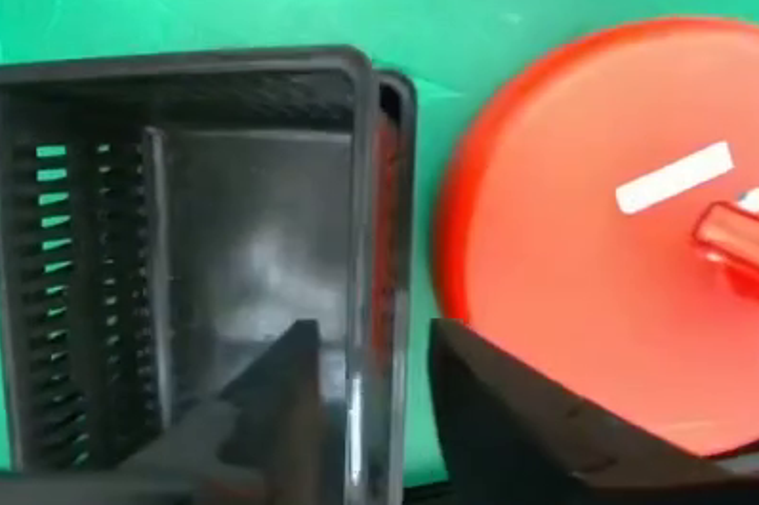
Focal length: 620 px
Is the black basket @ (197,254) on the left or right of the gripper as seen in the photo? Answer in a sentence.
The black basket @ (197,254) lies to the gripper's left.
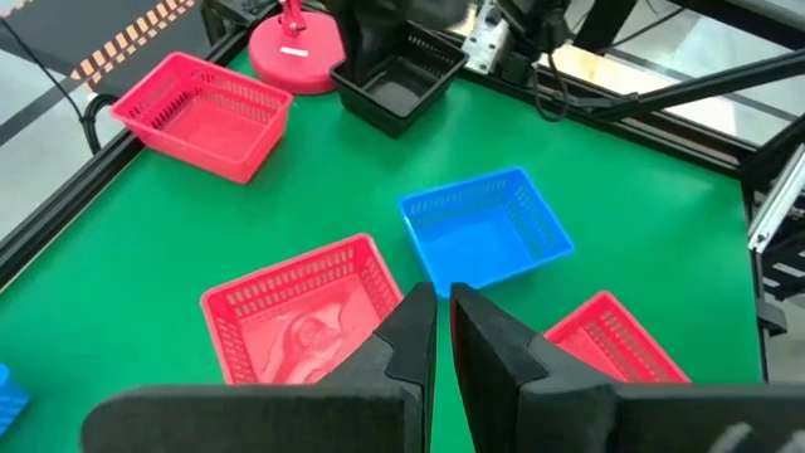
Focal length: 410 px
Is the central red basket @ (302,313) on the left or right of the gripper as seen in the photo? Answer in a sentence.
The central red basket @ (302,313) lies to the gripper's left.
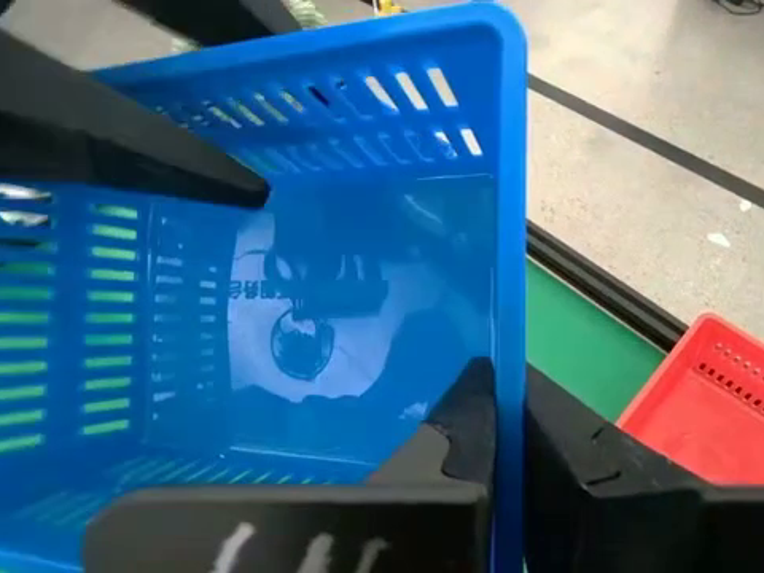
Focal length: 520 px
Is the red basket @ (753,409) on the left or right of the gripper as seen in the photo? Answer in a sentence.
The red basket @ (753,409) lies to the gripper's right.
